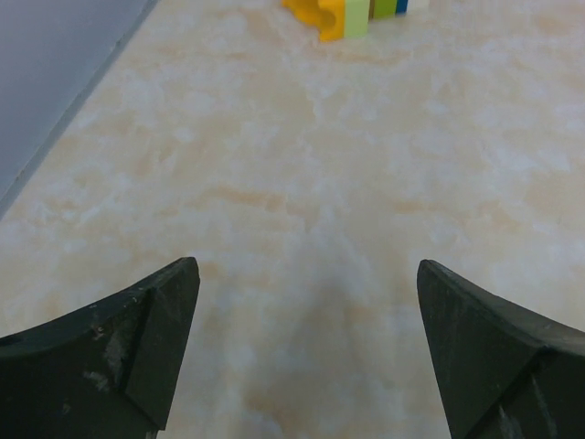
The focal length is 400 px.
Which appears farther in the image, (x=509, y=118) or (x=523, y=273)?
(x=509, y=118)

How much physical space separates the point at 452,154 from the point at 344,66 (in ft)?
0.357

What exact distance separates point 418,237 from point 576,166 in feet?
0.369

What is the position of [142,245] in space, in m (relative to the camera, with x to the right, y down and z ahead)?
(-0.088, 0.015, 0.234)

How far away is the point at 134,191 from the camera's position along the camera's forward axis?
254mm

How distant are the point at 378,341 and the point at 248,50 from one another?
24.1 centimetres

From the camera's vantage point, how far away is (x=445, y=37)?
30.4cm

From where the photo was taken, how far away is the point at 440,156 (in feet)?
0.812

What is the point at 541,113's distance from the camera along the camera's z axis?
0.258 metres

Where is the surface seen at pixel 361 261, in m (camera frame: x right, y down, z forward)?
(0.038, 0.023, 0.217)

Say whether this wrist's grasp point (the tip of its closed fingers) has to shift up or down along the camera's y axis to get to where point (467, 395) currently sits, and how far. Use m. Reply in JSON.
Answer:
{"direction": "down", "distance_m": 0.026}

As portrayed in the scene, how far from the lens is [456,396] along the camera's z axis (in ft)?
0.355

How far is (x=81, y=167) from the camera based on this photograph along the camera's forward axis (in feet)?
0.878

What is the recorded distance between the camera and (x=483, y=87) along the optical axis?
27.4 cm

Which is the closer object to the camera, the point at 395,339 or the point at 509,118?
the point at 395,339

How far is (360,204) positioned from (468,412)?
0.148 metres

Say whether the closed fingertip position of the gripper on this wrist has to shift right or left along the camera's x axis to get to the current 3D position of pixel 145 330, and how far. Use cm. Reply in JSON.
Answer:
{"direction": "left", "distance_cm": 4.2}

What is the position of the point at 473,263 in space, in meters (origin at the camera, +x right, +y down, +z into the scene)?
(0.098, 0.024, 0.210)

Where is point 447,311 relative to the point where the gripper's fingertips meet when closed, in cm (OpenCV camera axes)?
(4.1, 0.8, -3.4)

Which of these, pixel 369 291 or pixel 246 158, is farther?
pixel 246 158

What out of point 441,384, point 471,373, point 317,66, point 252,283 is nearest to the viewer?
point 471,373

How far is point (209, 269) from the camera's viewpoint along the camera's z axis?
0.223m

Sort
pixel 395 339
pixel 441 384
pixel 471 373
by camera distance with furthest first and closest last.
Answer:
pixel 395 339 > pixel 441 384 > pixel 471 373

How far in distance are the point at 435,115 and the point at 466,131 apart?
2.3 cm

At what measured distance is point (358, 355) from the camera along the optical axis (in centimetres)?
19.3

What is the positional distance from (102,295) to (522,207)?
0.244 meters

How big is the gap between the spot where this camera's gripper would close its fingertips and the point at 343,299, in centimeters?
6.6
